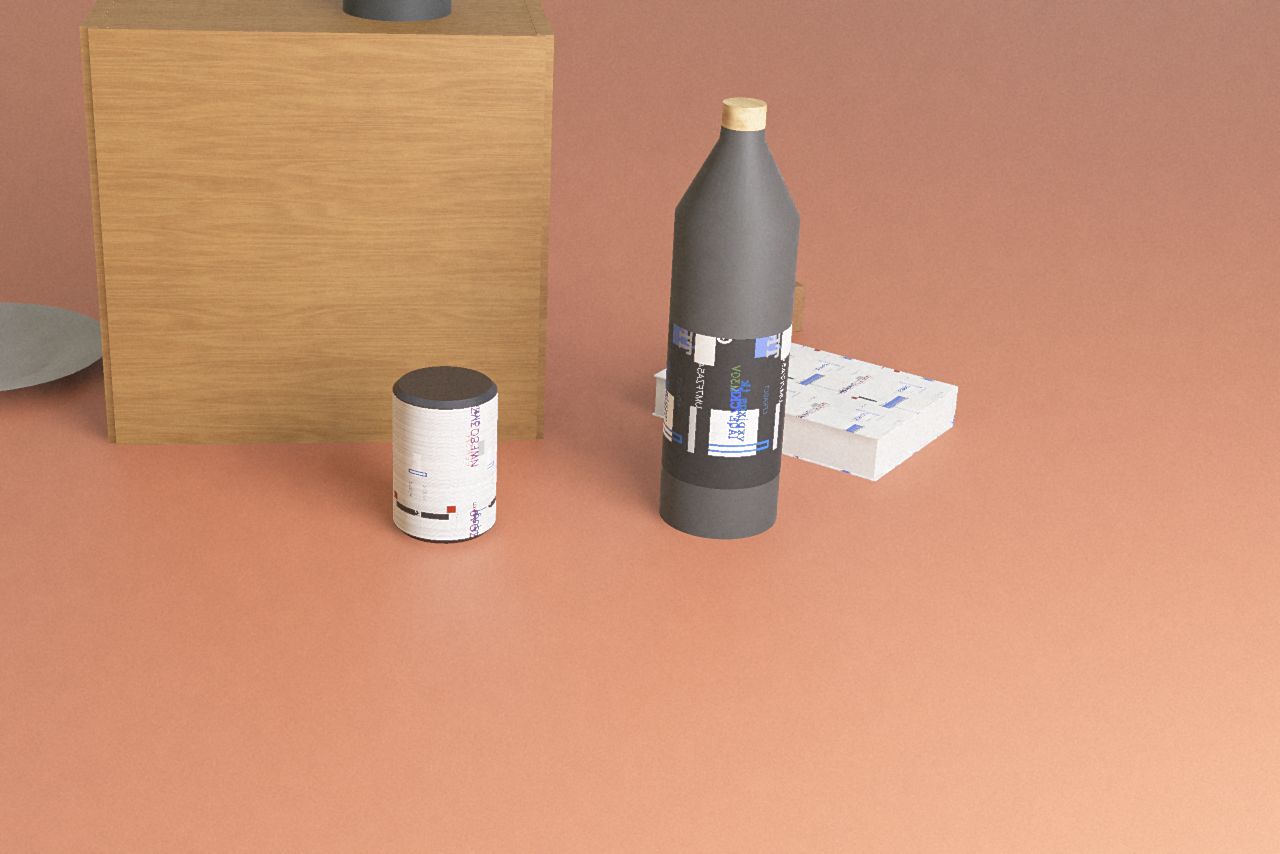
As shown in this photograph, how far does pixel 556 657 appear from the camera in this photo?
4.030 feet

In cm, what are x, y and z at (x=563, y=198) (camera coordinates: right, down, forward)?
(-8.7, -25.9, 217.7)

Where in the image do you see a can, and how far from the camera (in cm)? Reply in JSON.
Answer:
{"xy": [444, 454], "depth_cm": 133.7}

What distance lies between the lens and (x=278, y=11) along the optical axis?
57.43 inches

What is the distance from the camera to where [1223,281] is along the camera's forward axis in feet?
6.58

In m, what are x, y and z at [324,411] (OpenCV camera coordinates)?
(-0.248, -0.012, 1.512)

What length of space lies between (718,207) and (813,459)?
29.4cm

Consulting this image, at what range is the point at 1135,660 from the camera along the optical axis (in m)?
1.26

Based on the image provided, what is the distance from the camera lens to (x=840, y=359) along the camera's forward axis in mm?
1643

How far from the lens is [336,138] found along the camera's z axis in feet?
4.68

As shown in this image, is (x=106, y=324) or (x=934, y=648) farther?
(x=106, y=324)

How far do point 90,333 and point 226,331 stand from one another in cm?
26.6

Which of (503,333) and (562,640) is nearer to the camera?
(562,640)

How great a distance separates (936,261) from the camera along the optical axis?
2.02m

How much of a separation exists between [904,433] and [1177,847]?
0.53 metres

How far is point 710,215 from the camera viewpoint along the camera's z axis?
1310 mm

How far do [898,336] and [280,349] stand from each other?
2.007ft

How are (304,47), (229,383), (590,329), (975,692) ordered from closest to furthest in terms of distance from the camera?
(975,692) < (304,47) < (229,383) < (590,329)
